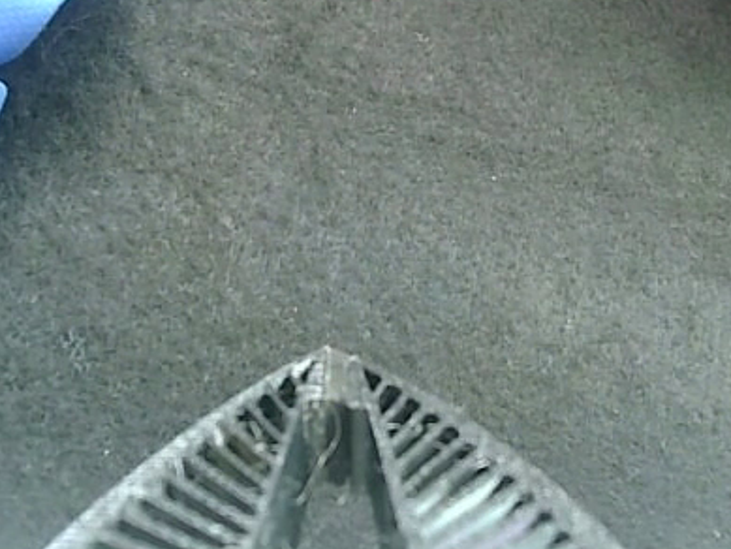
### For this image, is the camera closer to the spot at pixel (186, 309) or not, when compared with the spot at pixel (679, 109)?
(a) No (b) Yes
b

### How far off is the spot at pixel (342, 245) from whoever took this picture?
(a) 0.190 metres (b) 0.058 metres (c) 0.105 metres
a

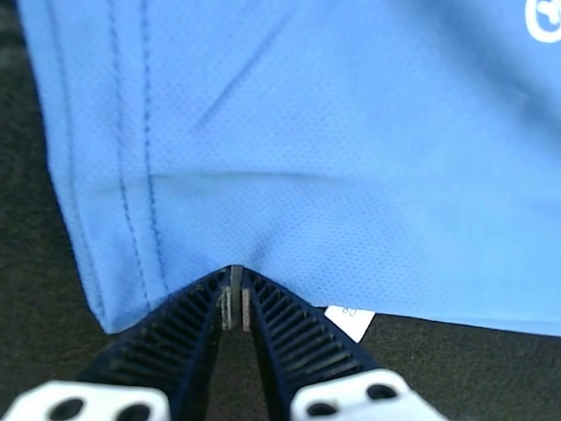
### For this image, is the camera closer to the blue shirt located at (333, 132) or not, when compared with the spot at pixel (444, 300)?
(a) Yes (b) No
a

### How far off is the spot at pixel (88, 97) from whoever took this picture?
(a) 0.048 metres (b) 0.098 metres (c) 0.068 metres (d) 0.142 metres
b

